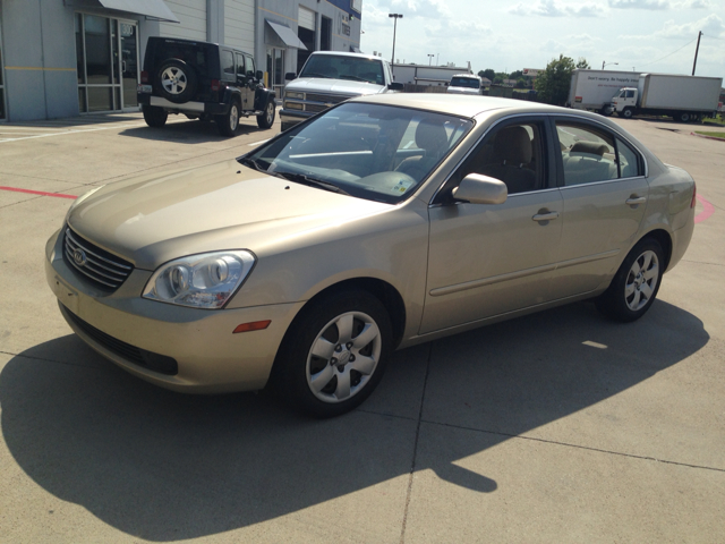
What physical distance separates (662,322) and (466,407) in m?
2.52

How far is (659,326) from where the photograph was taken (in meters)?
5.30

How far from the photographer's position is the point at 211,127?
17.0 m

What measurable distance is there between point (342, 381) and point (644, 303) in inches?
120

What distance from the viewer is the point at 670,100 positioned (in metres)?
47.3

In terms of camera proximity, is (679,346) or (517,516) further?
(679,346)

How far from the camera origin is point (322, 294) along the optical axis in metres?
3.22

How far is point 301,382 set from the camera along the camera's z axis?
126 inches

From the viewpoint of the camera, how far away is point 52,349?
393cm

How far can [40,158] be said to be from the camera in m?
10.1

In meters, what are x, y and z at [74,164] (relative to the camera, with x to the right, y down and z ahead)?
(-4.34, -1.61, 9.86)

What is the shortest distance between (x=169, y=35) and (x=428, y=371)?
773 inches

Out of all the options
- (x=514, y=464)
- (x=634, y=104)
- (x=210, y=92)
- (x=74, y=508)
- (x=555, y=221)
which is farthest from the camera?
(x=634, y=104)

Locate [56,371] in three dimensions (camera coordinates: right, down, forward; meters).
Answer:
(-1.73, 0.56, 3.69)

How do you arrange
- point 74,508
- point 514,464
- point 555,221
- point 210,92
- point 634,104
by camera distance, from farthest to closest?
1. point 634,104
2. point 210,92
3. point 555,221
4. point 514,464
5. point 74,508

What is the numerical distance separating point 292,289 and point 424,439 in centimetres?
108

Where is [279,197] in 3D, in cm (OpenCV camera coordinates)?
(-45, -40, 356)

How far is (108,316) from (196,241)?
1.75 feet

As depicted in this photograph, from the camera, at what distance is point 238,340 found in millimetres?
2953

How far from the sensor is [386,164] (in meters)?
3.97

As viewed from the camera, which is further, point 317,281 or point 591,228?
point 591,228

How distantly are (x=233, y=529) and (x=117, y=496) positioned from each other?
53cm

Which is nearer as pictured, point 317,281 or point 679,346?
point 317,281
